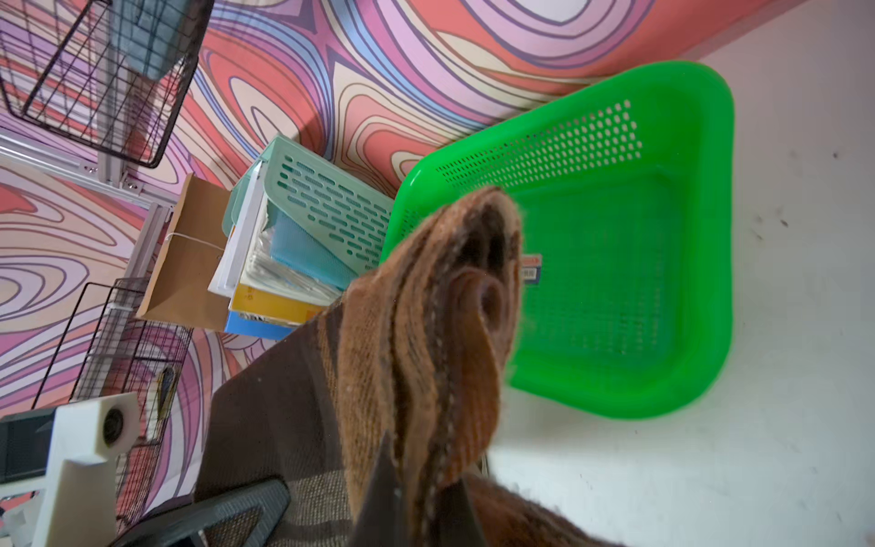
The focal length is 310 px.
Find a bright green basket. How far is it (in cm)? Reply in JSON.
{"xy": [612, 166], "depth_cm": 34.0}
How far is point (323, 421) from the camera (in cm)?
17.7
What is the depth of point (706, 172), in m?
0.21
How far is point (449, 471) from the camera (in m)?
0.07
